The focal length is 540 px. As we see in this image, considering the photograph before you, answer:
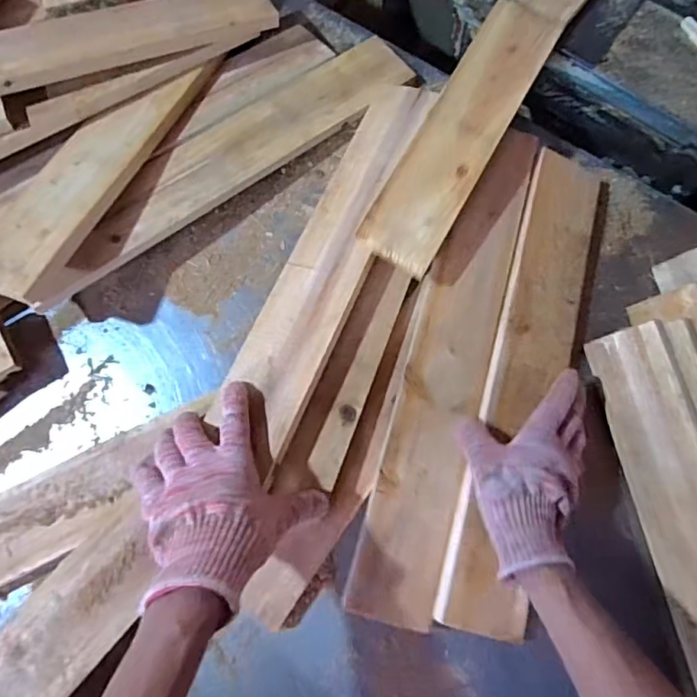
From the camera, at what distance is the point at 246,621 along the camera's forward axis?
536mm

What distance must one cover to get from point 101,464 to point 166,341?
5.13 inches

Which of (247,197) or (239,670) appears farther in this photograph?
(247,197)

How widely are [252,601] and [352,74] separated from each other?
22.71 inches

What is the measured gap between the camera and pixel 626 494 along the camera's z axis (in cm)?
53.2

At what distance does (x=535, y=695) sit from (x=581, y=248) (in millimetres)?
422

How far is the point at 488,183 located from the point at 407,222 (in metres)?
0.115

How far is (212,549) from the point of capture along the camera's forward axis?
0.406 meters

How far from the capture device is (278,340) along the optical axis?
0.523 metres

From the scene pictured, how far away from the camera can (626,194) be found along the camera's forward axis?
596mm

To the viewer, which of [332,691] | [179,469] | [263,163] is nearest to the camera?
[179,469]

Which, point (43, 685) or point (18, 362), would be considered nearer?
point (43, 685)

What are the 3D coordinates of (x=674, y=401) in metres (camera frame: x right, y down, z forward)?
(0.301, 0.046, 0.488)

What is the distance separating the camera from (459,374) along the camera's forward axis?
1.748 feet

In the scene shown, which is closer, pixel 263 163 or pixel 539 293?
pixel 539 293

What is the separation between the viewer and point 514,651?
1.675 feet

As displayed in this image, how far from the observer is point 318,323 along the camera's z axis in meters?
0.518

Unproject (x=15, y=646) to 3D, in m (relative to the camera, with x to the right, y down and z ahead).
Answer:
(-0.260, 0.229, 0.490)

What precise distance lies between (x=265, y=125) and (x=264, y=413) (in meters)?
0.332

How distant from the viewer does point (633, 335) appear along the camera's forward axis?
0.515 m

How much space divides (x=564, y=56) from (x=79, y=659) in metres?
0.725

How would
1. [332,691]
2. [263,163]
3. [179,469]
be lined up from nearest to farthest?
[179,469] → [332,691] → [263,163]

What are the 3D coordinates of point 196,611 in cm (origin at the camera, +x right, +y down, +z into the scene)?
(-9.3, 16.1, 37.9)
